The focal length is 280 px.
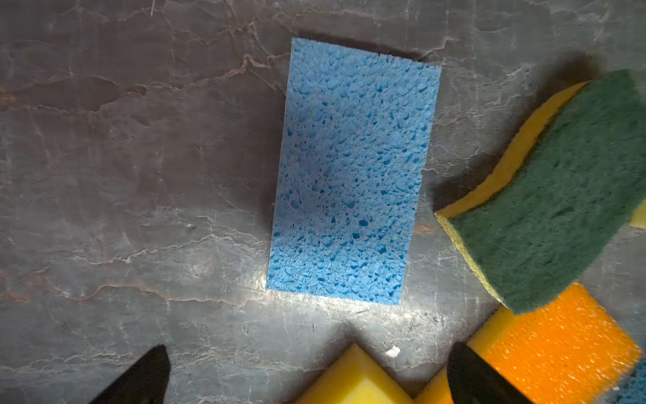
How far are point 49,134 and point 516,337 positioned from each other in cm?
27.6

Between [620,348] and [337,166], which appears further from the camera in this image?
[620,348]

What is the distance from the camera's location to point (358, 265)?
15.6cm

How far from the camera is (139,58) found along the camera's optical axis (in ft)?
0.458

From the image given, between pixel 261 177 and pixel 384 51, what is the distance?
9.1cm

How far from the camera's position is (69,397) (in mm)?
165

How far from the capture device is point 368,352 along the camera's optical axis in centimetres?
18.1

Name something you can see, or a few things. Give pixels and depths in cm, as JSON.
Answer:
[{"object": "blue sponge", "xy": [353, 171], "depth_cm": 14.7}, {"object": "dark floor", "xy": [83, 210], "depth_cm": 14.9}]

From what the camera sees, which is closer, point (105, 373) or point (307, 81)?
point (307, 81)

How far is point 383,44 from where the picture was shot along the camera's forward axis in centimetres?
15.2

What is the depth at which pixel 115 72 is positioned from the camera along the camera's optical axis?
140mm

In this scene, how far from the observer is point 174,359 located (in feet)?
0.552

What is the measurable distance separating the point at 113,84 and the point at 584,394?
311 millimetres

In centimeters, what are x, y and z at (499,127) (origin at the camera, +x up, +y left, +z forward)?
(3.9, -9.9, 16.6)

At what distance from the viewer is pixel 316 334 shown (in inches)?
6.90

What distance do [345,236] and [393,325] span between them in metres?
0.069

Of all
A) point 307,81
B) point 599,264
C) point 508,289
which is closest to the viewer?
point 307,81

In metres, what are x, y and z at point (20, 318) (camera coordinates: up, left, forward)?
(-0.063, 0.175, 0.155)
